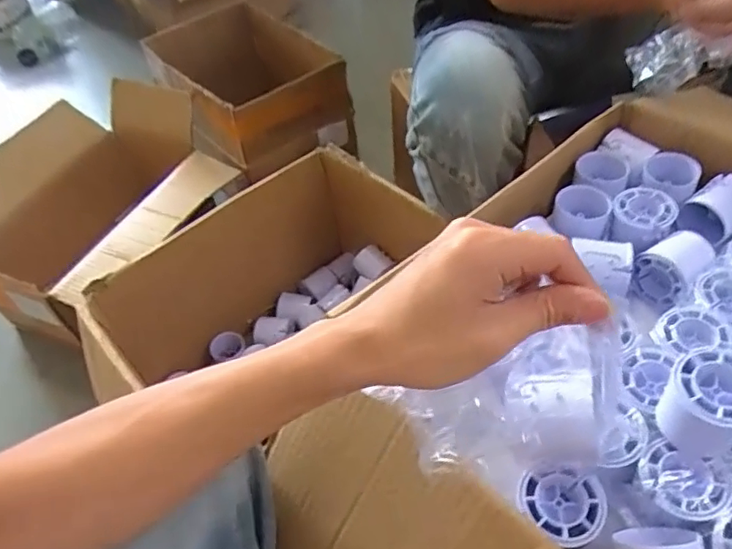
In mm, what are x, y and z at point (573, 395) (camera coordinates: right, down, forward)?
(124, 72, 335)

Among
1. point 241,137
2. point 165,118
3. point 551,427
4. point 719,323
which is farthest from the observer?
point 165,118

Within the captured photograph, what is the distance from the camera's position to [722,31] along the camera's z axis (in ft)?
1.602

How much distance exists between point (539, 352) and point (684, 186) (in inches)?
10.02

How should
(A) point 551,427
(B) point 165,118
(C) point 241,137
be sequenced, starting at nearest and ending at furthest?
(A) point 551,427, (C) point 241,137, (B) point 165,118

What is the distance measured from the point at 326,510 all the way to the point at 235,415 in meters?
0.190

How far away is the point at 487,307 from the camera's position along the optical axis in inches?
10.16

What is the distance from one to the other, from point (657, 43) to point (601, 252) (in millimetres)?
214

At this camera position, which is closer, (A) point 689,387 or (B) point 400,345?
(B) point 400,345

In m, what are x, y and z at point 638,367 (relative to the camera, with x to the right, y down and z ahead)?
(0.205, 0.070, 0.422)

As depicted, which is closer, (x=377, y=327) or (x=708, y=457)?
(x=377, y=327)

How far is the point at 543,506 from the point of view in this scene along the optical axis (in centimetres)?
37.4

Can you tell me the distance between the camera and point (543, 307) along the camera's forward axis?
26.6 cm

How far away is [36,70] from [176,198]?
1.278 m

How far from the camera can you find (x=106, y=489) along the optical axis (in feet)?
0.987

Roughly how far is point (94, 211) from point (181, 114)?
1.226 feet

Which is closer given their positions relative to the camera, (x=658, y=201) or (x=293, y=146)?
(x=658, y=201)

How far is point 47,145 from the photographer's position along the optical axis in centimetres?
124.0

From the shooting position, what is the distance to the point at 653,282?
1.651 feet

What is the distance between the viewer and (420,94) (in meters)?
0.625

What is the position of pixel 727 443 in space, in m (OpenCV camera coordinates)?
(0.242, 0.113, 0.373)

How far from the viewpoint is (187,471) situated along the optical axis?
0.303 m

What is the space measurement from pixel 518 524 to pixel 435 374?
0.142 metres
